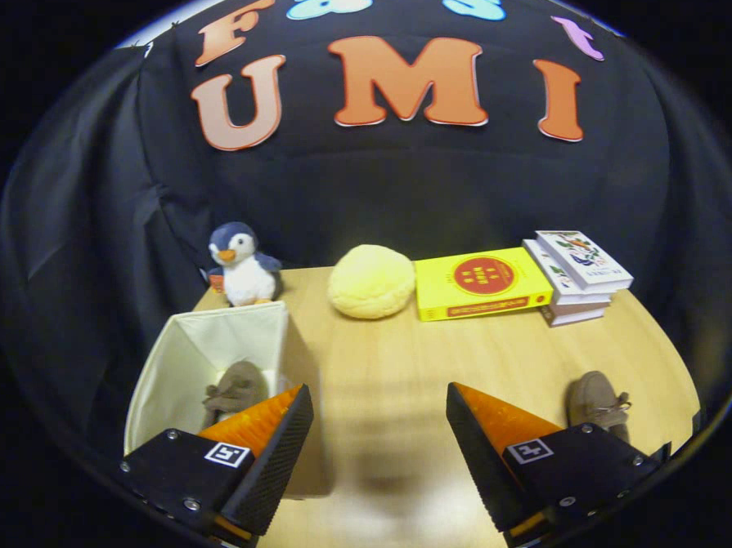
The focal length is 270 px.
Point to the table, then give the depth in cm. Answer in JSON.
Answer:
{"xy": [380, 368], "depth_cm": 40.4}

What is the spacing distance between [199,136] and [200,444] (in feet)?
3.056

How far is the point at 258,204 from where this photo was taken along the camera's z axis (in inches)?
29.56

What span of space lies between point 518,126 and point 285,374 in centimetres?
75.5

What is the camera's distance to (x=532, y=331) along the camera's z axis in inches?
16.84

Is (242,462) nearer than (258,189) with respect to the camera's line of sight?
Yes

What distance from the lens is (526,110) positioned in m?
0.459

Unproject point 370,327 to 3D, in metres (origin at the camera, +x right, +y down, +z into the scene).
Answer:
(0.007, 0.116, 0.494)

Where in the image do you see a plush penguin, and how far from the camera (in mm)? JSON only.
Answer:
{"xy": [241, 266], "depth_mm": 522}

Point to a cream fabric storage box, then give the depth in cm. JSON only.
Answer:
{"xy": [176, 361], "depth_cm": 29.4}

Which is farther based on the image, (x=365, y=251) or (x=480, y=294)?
(x=365, y=251)

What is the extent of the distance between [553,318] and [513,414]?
443mm

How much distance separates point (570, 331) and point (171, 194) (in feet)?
4.092

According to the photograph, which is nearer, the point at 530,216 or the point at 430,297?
the point at 430,297

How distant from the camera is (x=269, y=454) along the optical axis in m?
0.072

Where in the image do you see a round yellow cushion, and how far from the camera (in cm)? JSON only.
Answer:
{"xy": [370, 281], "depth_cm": 46.0}

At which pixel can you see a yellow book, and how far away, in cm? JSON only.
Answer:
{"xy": [482, 283], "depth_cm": 48.8}

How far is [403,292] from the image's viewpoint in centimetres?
47.5

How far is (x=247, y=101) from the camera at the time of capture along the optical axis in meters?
0.537

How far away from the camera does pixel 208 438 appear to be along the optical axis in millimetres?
75

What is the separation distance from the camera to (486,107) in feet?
1.571

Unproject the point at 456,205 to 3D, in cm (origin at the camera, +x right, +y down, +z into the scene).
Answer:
(23.7, -21.0, 66.0)
